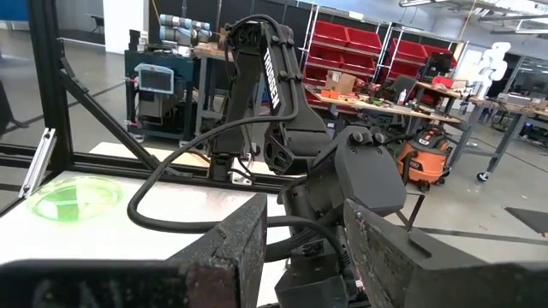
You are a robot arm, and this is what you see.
Please tell me the depth of the spot at [202, 109] as seen from the camera. (in meters) Return JSON.
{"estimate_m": 2.76}
Checking: how far is the lime green plate at pixel [76, 196] from my camera right now? (in meters) Return JSON.
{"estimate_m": 0.55}
Which of these is closer to the viewer: the spot at [377, 273] or the spot at [318, 90]? Return JSON.
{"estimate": "spot at [377, 273]"}
What's the distance from my viewpoint to the spot at [163, 41]? (in meters) Return JSON.
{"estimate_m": 2.49}
Farther one, the spot at [503, 68] or the spot at [124, 190]? Return JSON.
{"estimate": "spot at [503, 68]"}
Not the pixel distance, the real one: how far is the spot at [276, 40] from the lime green plate at pixel [76, 196]? (in meters) Return JSON.
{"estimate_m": 0.50}
